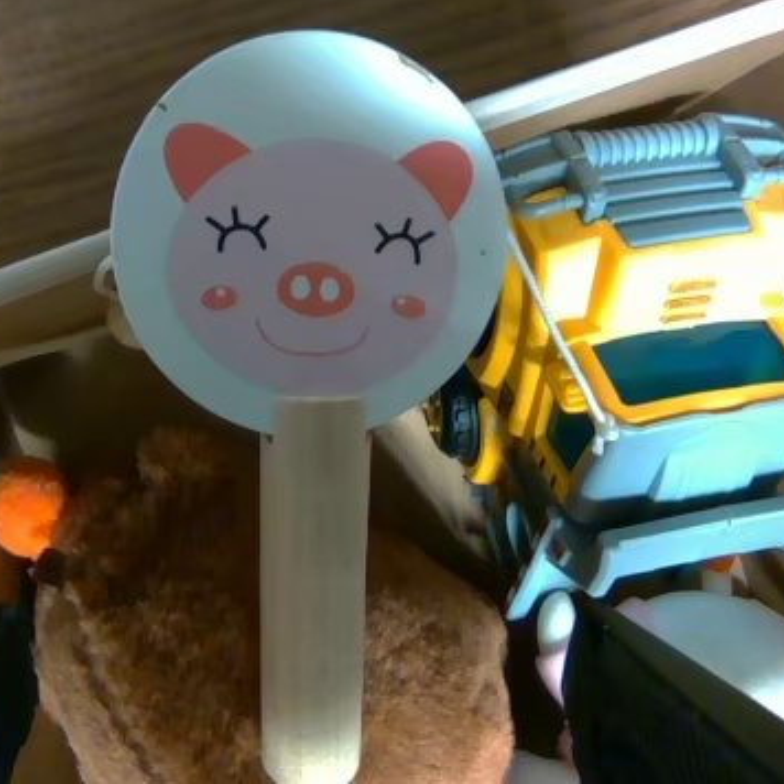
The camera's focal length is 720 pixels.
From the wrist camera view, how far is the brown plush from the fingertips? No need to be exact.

4 cm.

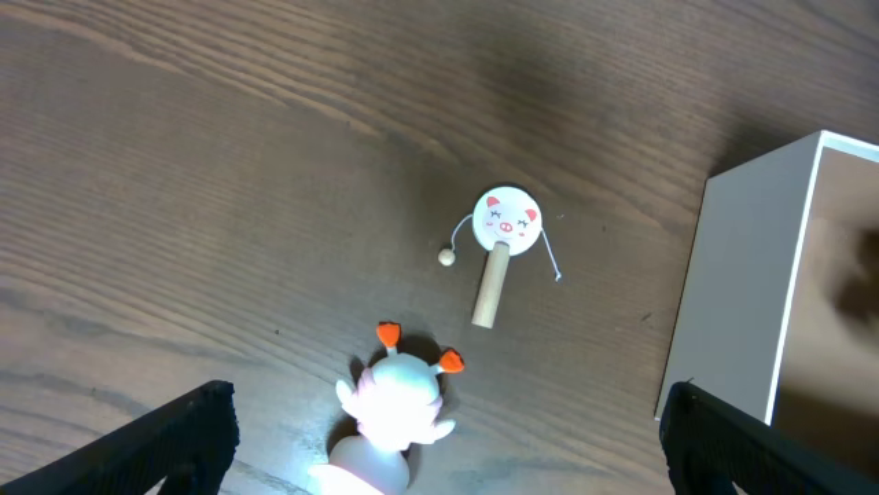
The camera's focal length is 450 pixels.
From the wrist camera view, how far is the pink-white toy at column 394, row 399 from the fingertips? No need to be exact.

18 cm.

